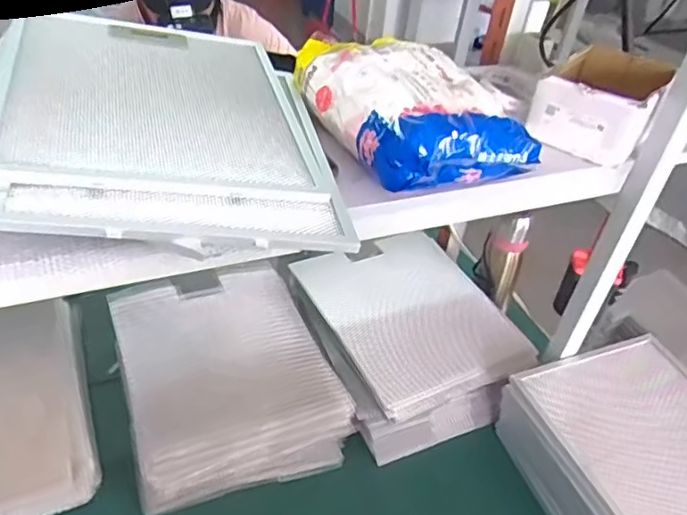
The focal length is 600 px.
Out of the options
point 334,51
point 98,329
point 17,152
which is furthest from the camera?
point 98,329

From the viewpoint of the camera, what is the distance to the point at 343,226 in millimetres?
518

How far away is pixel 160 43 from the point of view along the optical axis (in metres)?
0.691

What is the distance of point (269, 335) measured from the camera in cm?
91.5

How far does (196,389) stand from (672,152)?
64.7 cm

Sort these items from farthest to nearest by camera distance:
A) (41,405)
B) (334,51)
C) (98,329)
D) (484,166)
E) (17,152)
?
1. (98,329)
2. (41,405)
3. (334,51)
4. (484,166)
5. (17,152)

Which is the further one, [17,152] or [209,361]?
[209,361]

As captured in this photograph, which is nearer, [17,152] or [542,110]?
[17,152]

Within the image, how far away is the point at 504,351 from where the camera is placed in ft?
3.117

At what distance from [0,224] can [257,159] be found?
0.712ft

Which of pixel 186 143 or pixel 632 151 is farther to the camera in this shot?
pixel 632 151

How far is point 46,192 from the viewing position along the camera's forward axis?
45.2 cm

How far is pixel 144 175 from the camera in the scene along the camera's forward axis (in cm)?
49.3

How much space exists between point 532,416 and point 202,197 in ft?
1.862

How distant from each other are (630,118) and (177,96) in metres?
0.490

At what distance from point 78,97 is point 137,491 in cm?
52.6

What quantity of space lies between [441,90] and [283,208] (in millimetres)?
218

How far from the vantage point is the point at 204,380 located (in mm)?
792

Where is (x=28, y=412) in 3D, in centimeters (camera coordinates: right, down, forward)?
(-41.3, 20.5, 79.1)

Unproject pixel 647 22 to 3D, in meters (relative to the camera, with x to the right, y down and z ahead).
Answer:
(0.401, -0.310, 0.794)

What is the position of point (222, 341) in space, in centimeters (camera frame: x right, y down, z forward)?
(-17.4, 12.1, 86.7)

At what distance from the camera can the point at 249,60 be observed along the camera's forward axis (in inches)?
28.47

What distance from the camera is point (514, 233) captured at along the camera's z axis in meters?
1.005
